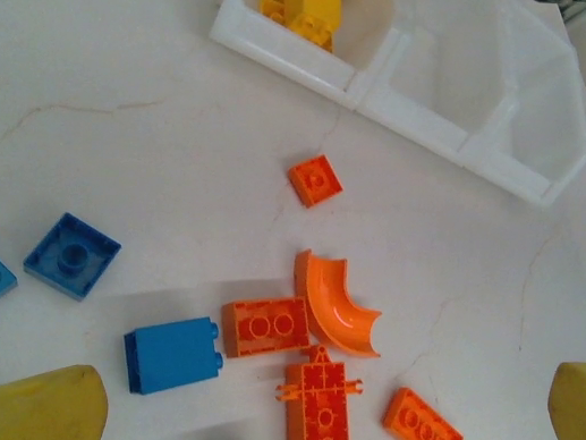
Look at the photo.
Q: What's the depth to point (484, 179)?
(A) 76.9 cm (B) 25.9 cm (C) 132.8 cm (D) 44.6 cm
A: (D) 44.6 cm
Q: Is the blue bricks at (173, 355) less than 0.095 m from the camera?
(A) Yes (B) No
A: (B) No
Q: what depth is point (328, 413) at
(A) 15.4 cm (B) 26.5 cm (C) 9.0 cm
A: (B) 26.5 cm
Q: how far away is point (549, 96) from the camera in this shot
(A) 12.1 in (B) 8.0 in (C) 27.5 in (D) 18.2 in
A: (D) 18.2 in
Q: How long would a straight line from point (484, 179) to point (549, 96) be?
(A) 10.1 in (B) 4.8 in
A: (B) 4.8 in
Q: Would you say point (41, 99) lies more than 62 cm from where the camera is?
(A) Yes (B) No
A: (B) No
